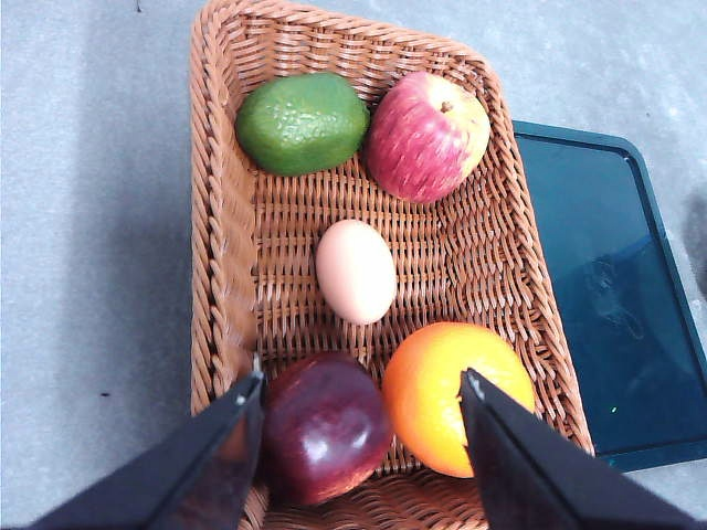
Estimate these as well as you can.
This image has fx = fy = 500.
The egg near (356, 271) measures 4 cm across.
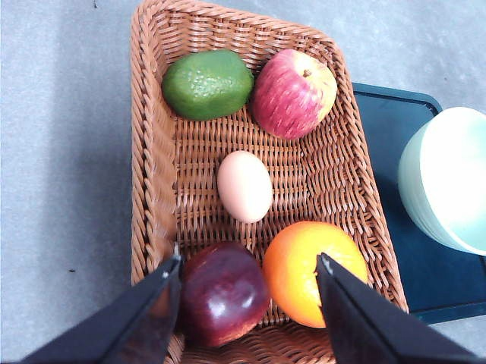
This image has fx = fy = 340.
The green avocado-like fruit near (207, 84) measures 5 cm across.
